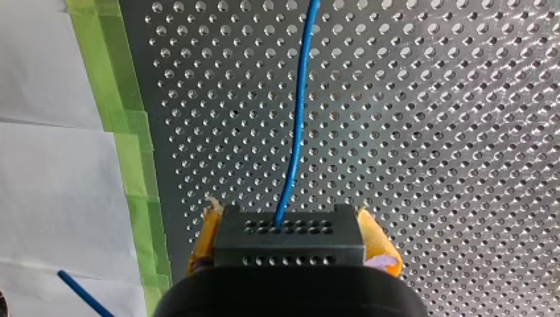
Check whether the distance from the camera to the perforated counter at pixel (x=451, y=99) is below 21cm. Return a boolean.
false

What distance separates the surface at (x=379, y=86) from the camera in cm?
36.9cm

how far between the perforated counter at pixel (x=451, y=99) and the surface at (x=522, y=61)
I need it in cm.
6.4cm

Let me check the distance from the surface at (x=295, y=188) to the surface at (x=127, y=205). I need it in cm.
20.6cm

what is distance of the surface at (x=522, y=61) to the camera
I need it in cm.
34.4cm

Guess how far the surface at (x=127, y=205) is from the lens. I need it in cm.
47.9cm

